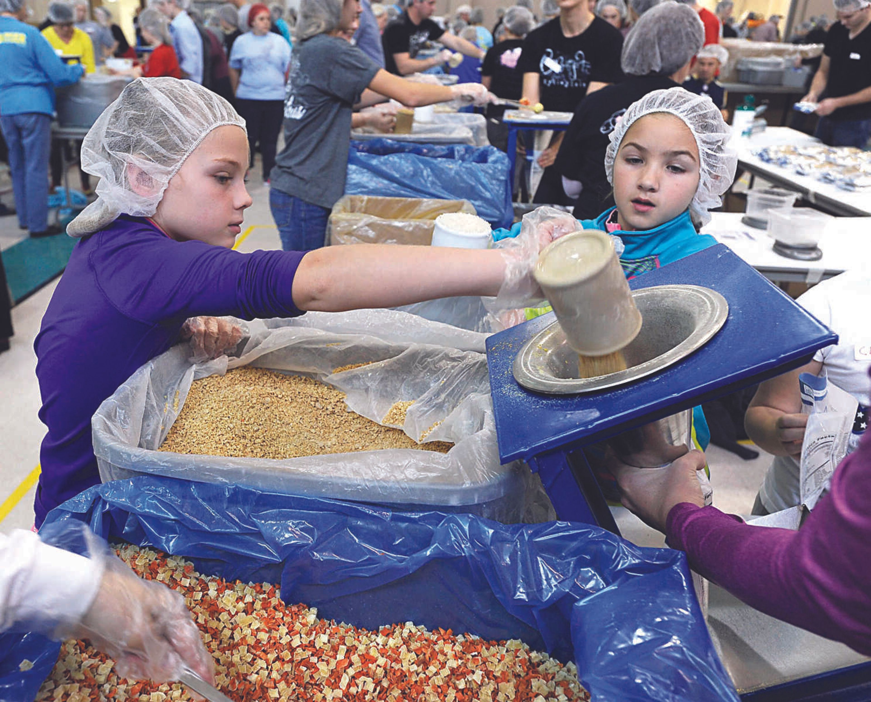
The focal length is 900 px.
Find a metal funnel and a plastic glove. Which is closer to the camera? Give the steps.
Metal funnel: at (642, 356), depth ≈ 122.4 cm
Plastic glove: at (138, 623), depth ≈ 95.3 cm
Compare the depths: 95.3 < 122.4
Closer to the camera: plastic glove
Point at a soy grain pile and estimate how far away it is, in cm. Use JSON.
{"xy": [276, 421], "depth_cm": 143.2}
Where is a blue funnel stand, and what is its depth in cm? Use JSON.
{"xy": [657, 395], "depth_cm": 96.9}
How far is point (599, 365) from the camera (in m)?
1.098
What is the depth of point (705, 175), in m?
1.628
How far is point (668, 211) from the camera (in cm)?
161.7
